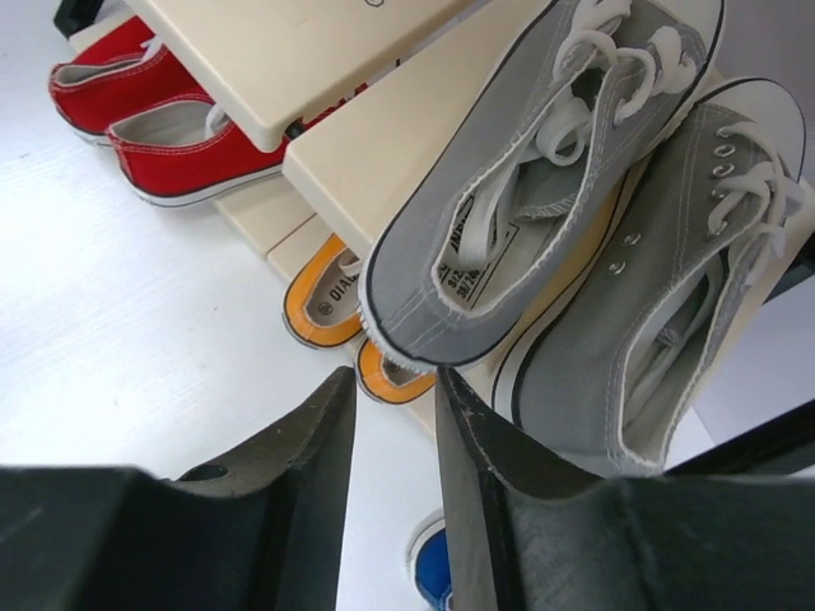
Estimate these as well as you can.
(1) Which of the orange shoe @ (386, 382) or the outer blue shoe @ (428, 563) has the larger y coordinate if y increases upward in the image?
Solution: The orange shoe
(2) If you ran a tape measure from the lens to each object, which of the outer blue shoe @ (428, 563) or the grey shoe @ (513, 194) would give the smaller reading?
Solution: The grey shoe
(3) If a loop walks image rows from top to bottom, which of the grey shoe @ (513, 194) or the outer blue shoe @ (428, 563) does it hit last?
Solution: The outer blue shoe
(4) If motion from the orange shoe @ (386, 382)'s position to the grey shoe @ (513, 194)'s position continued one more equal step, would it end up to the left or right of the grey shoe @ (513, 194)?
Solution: Right
